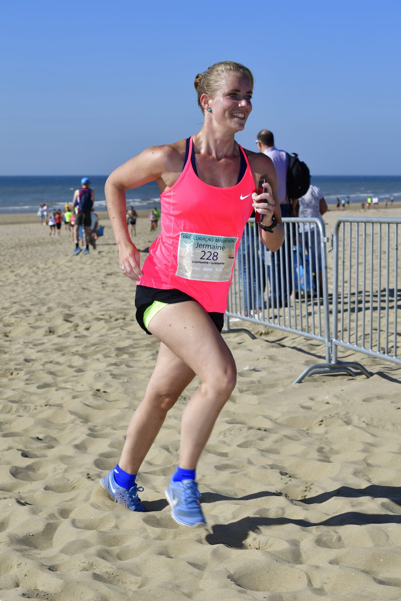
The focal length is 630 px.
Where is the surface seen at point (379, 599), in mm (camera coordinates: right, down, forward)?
(642, 1073, 2250)

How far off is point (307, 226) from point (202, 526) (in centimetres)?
458

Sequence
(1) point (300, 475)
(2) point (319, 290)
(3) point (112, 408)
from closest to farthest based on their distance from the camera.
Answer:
1. (1) point (300, 475)
2. (3) point (112, 408)
3. (2) point (319, 290)

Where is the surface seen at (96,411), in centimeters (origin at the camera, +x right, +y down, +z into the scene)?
(-78, 84, 471)

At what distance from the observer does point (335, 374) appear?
548cm

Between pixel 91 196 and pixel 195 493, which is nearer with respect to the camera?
pixel 195 493

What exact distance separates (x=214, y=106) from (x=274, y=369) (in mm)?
3350

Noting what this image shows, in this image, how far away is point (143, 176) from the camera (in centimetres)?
273

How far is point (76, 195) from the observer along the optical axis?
52.7ft

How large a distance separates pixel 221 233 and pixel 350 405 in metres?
2.32

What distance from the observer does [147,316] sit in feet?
9.16

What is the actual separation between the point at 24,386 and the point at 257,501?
2918 mm

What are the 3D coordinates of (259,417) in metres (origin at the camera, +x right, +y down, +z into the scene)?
(0.42, 0.83, 4.45)

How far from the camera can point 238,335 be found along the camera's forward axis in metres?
7.26

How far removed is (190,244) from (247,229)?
444cm

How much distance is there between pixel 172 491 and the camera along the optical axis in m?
2.73

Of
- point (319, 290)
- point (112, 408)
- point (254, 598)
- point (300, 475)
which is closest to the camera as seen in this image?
point (254, 598)

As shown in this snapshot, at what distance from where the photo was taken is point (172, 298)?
2.73 m

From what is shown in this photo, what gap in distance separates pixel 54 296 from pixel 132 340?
152 inches

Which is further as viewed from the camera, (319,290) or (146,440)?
(319,290)

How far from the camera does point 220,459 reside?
12.3 ft

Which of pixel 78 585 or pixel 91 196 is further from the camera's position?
pixel 91 196

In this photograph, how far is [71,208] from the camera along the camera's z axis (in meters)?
38.8
